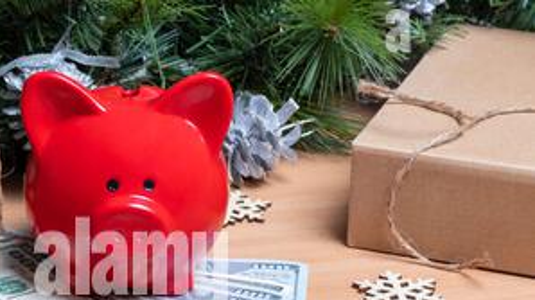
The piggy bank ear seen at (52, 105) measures 0.03m across.
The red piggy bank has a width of 0.09m.
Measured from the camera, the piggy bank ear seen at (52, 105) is 0.90m away.
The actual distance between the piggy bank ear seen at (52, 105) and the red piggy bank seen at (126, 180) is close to 0.05m.
